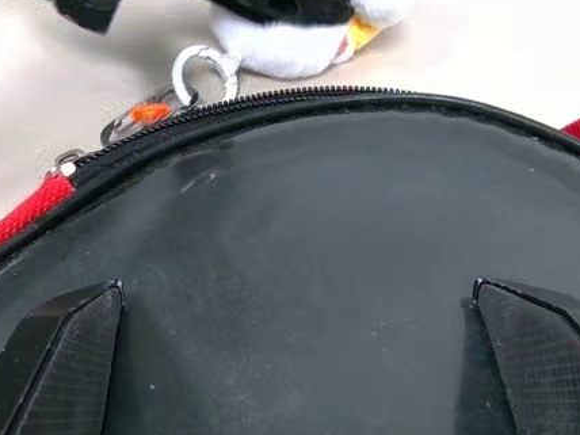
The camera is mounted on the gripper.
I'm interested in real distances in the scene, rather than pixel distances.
**Question:** Calculate the distance from point (537,401) to point (240,190). Round it.
**Answer:** around 7 centimetres

**Question:** Estimate how far from the lens point (283,377) is. Round it.
**Answer:** around 9 centimetres

**Question:** How far does the camera sit from point (176,157)? Round it.
**Answer:** around 12 centimetres

**Question:** Guess how far point (553,296) is from the lens. Round it.
**Answer:** around 9 centimetres

**Question:** Range to point (125,67)? Round it.
**Answer:** around 16 centimetres

**Question:** What is the distance between the camera and point (279,53)? Round it.
**Answer:** around 16 centimetres

